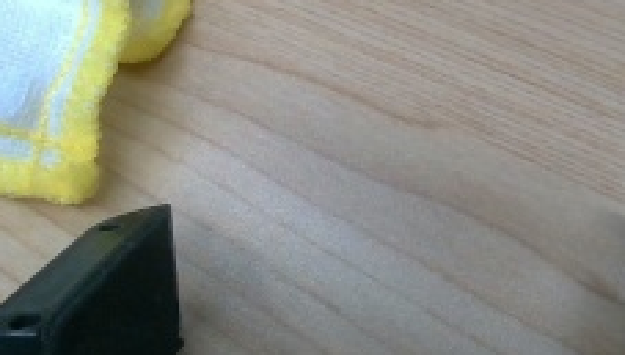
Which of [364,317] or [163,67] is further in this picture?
[163,67]

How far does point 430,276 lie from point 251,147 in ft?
0.144

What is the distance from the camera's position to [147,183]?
118 mm

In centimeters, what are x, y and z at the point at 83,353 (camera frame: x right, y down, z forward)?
(-2.5, 2.0, 6.6)

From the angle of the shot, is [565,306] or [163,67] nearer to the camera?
[565,306]

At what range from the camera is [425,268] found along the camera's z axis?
4.14 inches

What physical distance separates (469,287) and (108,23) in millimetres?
80

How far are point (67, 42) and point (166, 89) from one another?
23mm

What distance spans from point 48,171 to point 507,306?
8.4 cm

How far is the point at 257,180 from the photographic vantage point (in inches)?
4.61

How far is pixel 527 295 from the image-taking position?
101 millimetres

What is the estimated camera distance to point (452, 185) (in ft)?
0.372

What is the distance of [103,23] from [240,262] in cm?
5.0

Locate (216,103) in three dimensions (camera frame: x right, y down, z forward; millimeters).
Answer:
(-20, -15, 128)

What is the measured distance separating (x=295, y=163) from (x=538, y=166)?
0.047 m

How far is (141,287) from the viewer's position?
7.9 cm

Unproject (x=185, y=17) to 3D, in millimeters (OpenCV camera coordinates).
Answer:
(-28, -36, 139)

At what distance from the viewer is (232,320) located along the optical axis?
0.337 ft

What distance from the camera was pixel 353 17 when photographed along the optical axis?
0.138 metres

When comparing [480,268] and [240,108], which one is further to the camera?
[240,108]

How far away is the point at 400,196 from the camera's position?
0.113 meters
